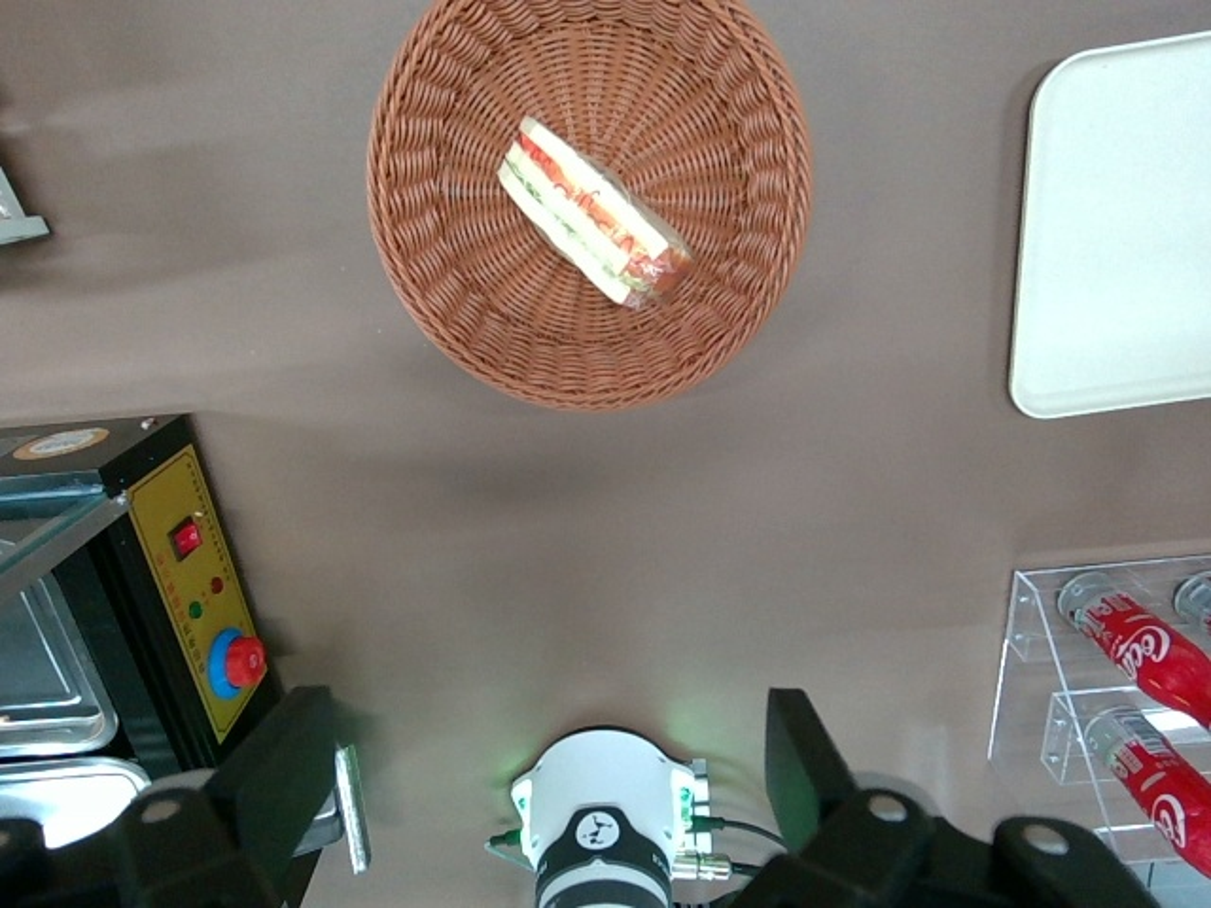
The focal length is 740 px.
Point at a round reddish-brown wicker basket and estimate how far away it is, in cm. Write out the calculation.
Position in the image: (472, 320)
Edges: (368, 205), (810, 205)
Span in the image = 810 - 368 = 442 px
Real span ~ 29.2 cm
Depth = focal length * real span / span in the image = 740 * 29.2 / 442 = 48.9 cm
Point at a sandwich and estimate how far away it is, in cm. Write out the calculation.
Position in the image: (589, 214)
Edges: (558, 250), (614, 184)
Span in the image = sqrt((614 - 558)**2 + (250 - 184)**2) = 87 px
Real span ~ 5.2 cm
Depth = focal length * real span / span in the image = 740 * 5.2 / 87 = 44.2 cm
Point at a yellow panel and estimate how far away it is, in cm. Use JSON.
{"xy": [192, 587], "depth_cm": 57.4}
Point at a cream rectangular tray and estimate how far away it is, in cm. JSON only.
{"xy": [1117, 226], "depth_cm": 54.4}
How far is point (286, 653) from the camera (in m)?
0.694
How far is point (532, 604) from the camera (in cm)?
67.5
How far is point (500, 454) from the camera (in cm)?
61.4
